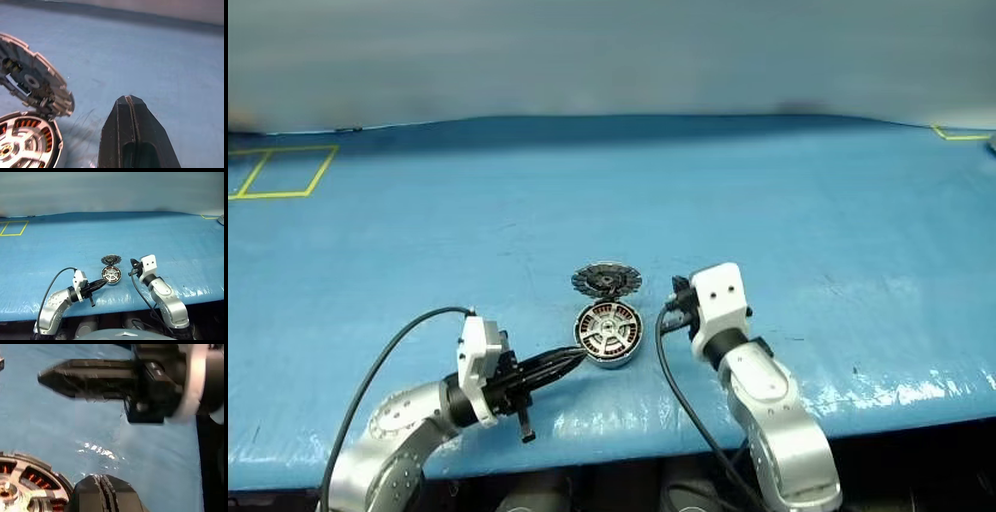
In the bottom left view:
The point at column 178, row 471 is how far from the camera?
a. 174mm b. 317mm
b
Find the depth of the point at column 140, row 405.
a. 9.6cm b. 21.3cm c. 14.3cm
b
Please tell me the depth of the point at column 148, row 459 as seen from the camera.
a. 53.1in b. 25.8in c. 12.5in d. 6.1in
c
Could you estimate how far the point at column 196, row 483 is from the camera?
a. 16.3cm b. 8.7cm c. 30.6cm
c
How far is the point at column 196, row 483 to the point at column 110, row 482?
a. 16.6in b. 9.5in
b
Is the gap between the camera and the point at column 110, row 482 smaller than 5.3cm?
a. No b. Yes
a
